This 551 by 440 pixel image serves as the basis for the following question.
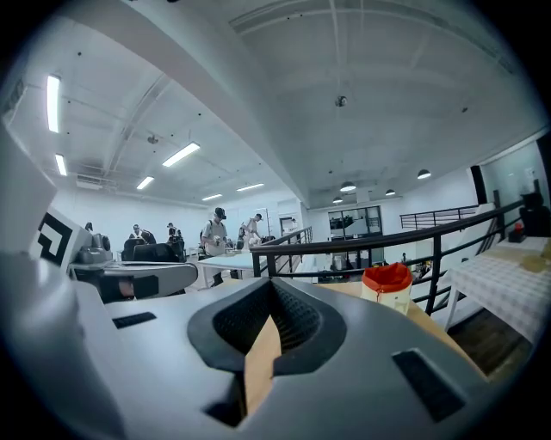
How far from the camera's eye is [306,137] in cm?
301.6

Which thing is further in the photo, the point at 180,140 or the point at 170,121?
the point at 180,140

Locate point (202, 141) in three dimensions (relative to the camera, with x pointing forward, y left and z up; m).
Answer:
(3.032, 1.902, 2.063)

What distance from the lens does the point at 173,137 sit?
2.599 metres

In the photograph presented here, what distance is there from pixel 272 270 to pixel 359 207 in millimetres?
7214

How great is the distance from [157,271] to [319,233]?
24.681 feet

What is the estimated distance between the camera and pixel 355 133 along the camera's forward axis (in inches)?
107.63

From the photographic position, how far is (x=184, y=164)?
12.803 feet

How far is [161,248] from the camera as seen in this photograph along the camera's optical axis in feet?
2.980

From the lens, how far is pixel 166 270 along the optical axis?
10.7cm

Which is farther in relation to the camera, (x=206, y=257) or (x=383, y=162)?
(x=383, y=162)

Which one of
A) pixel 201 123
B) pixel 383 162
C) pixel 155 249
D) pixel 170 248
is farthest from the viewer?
pixel 383 162

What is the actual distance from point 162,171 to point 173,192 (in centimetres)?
138.8

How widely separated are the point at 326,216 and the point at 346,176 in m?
2.656

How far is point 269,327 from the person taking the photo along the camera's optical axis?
0.439 metres

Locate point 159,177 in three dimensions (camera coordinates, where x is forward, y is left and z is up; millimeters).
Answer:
(4290, 4667, 1623)

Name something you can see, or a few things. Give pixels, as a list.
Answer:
- container [386,288]

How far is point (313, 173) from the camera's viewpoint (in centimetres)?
496.2
